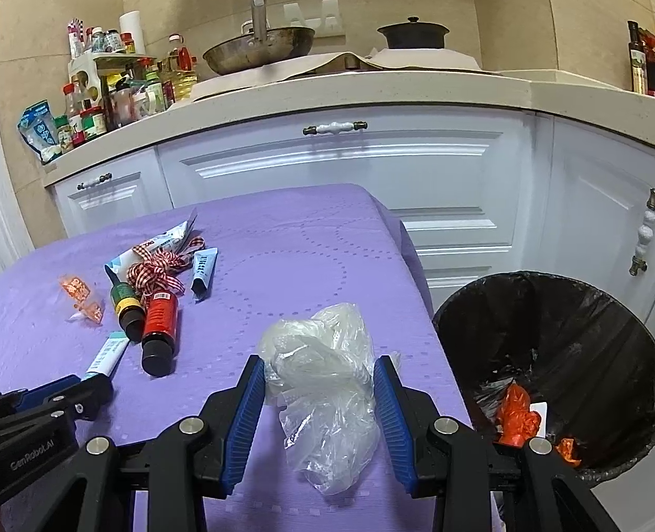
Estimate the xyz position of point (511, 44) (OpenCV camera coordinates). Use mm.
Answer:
(541, -663, 670)

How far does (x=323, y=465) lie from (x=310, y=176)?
583mm

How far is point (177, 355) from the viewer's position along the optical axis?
190 mm

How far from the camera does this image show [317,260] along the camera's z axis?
10.79 inches

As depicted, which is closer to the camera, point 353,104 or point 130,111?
point 353,104

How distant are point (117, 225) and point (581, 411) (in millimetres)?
766

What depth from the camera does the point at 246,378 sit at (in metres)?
0.100

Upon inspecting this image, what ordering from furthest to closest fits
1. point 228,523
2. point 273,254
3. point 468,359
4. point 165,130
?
point 165,130, point 468,359, point 273,254, point 228,523

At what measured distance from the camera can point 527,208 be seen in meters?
0.623

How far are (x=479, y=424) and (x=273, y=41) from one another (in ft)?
2.871

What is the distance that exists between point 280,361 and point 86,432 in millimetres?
142

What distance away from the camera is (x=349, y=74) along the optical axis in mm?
510

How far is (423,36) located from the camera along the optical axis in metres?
0.664

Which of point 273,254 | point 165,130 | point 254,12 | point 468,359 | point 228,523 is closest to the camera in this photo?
point 228,523

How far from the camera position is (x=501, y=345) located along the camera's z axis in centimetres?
37.6

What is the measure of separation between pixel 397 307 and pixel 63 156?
885mm

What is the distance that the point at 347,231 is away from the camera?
31.9cm

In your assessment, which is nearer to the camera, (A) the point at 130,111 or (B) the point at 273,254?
(B) the point at 273,254

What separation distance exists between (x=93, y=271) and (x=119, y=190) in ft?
1.418

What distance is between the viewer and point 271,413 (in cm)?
14.5

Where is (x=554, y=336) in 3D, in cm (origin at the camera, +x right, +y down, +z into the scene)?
(29.4, 8.6, 33.6)

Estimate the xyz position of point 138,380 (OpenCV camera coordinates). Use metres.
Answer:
(-0.122, 0.072, 0.173)

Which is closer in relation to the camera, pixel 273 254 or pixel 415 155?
pixel 273 254
